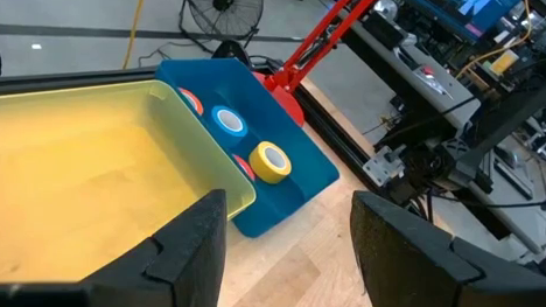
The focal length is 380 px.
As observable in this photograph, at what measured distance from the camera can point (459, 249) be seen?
7.2cm

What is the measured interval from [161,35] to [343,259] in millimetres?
2233

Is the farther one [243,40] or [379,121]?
[379,121]

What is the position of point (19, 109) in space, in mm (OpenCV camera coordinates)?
(-224, -39, 317)

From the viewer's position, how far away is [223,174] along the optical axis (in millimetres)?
434

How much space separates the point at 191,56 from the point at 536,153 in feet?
13.417

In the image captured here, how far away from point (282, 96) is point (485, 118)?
0.346 meters

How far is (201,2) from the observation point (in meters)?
2.597

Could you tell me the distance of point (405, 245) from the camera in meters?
0.077

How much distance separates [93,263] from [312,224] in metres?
0.316

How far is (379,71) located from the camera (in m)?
1.032

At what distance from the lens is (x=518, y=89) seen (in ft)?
2.022

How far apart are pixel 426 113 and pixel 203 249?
984 millimetres

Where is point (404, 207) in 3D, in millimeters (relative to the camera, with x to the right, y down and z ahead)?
(252, 103, 750)

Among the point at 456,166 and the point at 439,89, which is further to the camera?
the point at 439,89

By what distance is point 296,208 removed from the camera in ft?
1.817

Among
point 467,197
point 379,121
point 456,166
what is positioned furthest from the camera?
point 379,121

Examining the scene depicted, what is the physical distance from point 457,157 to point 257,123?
1.149ft

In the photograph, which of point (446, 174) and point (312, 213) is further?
point (446, 174)

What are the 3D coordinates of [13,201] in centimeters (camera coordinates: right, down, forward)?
(-22.4, 4.1, 31.3)

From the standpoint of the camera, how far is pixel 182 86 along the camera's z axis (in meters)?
0.538

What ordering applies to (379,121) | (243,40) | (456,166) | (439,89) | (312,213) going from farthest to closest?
(379,121) > (243,40) > (439,89) > (456,166) > (312,213)

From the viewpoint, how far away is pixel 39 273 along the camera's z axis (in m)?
0.292
